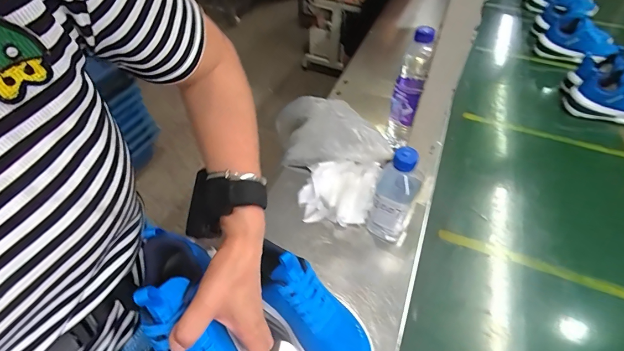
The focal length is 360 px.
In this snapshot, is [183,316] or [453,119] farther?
[453,119]

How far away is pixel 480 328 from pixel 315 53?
1.756 metres

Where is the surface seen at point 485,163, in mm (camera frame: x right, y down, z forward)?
(367, -26, 756)

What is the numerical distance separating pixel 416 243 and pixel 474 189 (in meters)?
0.240

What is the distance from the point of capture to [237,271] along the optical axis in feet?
0.976

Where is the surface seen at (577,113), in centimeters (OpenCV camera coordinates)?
(58.6, -13.6, 78.9)

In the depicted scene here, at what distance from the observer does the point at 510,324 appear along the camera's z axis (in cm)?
49.5

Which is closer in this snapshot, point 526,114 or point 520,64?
point 526,114

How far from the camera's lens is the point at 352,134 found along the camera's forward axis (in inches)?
23.80

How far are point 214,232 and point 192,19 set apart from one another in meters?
0.204

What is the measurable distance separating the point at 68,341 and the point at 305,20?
7.364 feet

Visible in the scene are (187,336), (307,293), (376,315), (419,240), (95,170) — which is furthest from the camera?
(419,240)

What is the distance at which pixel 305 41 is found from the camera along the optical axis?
7.202ft

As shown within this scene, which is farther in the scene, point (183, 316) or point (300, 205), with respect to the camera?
point (300, 205)

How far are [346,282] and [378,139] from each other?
239 mm

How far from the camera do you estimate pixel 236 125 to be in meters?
0.344

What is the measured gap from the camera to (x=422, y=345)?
0.476 meters

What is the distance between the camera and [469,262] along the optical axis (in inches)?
21.84

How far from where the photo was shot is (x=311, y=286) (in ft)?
1.378

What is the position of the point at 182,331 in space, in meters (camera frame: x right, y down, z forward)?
(-0.100, 0.120, 0.275)

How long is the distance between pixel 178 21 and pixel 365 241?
40.3 cm

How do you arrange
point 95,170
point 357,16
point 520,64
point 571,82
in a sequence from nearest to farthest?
point 95,170 < point 571,82 < point 520,64 < point 357,16

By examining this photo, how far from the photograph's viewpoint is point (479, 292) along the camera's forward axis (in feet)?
1.709
